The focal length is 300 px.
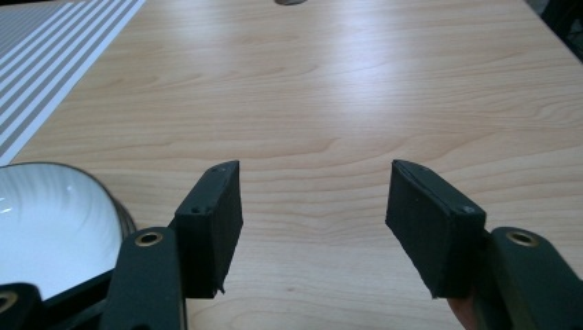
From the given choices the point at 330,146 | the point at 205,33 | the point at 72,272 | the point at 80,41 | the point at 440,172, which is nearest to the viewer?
the point at 72,272

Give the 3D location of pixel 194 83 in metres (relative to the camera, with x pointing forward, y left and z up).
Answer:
(0.296, 0.095, 0.081)

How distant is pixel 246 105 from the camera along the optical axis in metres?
0.263

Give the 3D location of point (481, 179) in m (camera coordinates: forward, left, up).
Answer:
(0.187, -0.120, -0.009)

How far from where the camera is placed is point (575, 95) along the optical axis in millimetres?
220

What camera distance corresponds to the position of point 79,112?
0.290 meters

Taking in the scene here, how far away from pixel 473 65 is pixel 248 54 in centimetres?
21.3

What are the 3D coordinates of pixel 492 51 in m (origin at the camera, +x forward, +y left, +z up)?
(0.264, -0.180, 0.101)

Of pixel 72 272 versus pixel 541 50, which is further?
pixel 541 50

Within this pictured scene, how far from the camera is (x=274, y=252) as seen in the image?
176 millimetres

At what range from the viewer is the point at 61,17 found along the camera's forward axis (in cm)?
45.4

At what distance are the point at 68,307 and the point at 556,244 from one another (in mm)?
211

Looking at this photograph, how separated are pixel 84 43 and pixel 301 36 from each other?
11.36 inches

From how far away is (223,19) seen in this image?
0.375 m

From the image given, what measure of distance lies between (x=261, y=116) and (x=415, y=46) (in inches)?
6.48

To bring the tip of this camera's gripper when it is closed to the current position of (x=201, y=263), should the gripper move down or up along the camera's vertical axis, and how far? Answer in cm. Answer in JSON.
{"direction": "down", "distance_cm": 1.7}

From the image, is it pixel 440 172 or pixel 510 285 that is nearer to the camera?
pixel 510 285

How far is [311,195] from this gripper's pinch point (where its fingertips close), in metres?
0.085

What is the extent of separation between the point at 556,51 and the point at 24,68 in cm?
56.4

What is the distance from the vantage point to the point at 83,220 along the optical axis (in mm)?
170

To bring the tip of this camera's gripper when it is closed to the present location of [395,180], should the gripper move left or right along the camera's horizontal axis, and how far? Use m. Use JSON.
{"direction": "right", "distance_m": 0.025}

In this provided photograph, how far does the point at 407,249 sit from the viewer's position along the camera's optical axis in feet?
0.295

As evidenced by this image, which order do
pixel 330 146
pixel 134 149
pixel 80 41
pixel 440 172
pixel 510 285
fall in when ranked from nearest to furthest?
pixel 510 285 → pixel 440 172 → pixel 330 146 → pixel 134 149 → pixel 80 41

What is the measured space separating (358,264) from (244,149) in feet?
0.390

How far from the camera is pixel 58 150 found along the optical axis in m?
0.258

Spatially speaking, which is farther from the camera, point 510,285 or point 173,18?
point 173,18

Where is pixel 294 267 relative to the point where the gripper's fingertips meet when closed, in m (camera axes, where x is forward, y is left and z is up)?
(0.056, 0.007, -0.051)
